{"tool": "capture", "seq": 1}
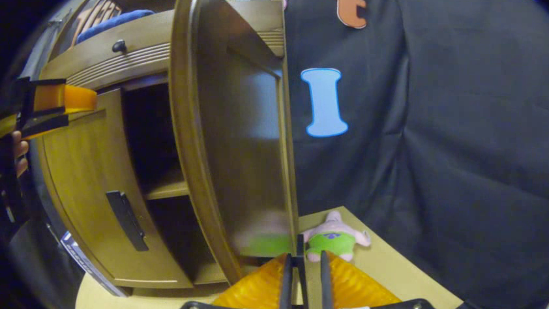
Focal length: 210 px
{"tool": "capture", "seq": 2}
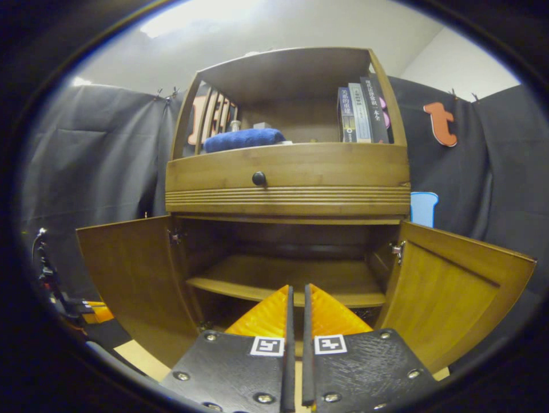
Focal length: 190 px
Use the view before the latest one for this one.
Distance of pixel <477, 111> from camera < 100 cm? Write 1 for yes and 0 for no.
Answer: 1
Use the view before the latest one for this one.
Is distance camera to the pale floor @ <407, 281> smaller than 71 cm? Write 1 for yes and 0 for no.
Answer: 1
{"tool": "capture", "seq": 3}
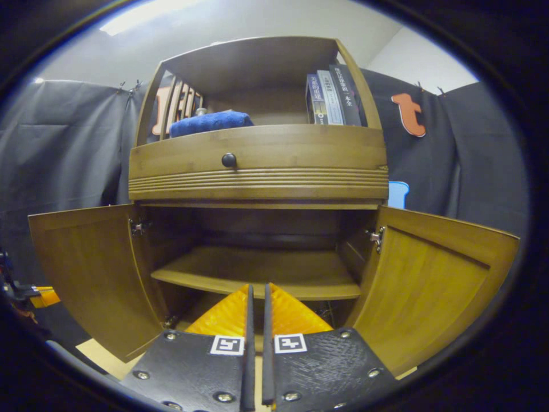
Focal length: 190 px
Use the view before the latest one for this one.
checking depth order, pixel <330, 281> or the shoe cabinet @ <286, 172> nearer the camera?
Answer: From the camera's viewpoint, the closer of pixel <330, 281> and the shoe cabinet @ <286, 172> is the shoe cabinet @ <286, 172>.
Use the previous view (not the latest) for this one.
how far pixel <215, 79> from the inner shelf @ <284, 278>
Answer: The inner shelf @ <284, 278> lies at a distance from pixel <215, 79> of about 78.8 cm.
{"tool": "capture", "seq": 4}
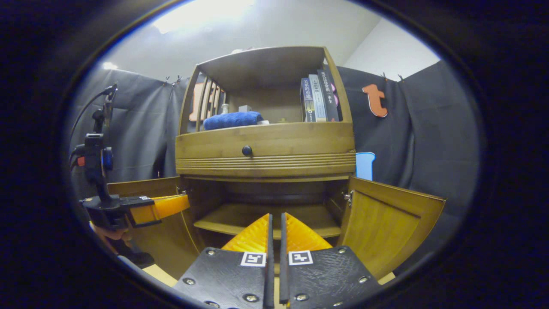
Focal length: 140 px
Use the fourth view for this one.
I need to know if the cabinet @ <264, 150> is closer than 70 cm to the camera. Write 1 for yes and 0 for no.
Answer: 1
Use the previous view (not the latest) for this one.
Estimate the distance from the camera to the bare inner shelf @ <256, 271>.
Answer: The bare inner shelf @ <256, 271> sits 46.7 cm from the camera.
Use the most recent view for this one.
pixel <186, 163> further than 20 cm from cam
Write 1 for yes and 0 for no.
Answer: 1
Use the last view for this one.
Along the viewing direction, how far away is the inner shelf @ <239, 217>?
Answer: The inner shelf @ <239, 217> lies at roughly 51.0 cm from the camera.
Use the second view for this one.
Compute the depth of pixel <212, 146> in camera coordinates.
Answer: Measured from the camera, pixel <212, 146> is 37.5 cm away.
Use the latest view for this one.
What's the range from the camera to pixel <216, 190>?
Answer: The photo places pixel <216, 190> at a depth of 61.1 cm.
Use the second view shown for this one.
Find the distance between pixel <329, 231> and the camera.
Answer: From where the picture was taken, pixel <329, 231> is about 65.6 cm away.
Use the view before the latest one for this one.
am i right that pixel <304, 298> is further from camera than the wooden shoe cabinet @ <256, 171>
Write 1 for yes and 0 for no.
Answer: 1
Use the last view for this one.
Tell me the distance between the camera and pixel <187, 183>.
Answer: The z-distance from the camera to pixel <187, 183> is 40.1 cm.
